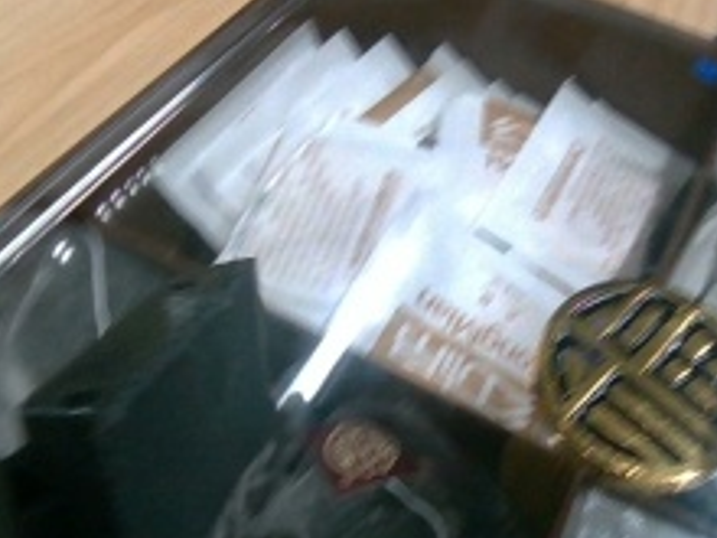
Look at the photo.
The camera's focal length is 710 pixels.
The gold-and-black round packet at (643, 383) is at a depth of 9.6cm.
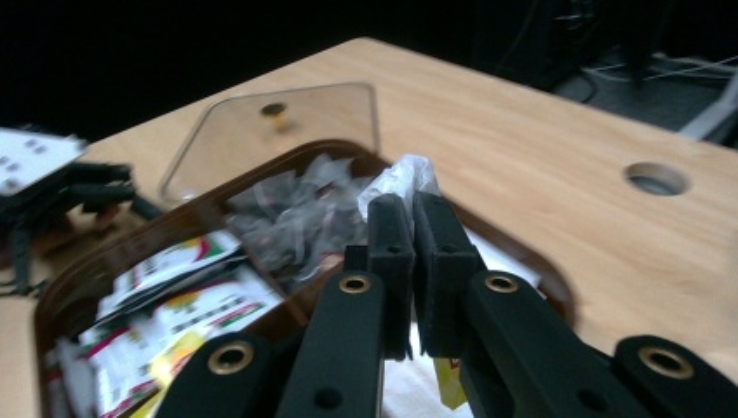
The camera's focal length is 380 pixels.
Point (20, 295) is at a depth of 27.3cm.
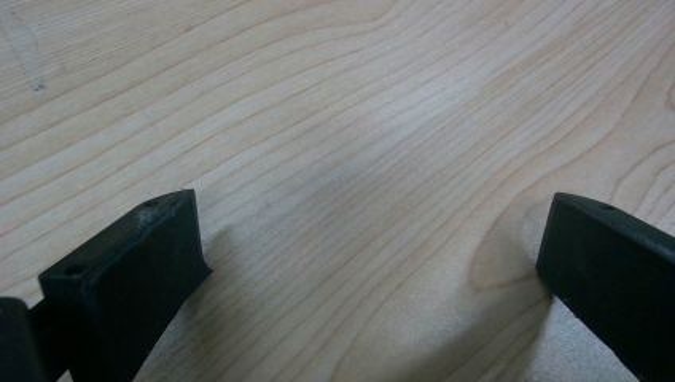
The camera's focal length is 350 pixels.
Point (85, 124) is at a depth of 11.4cm.
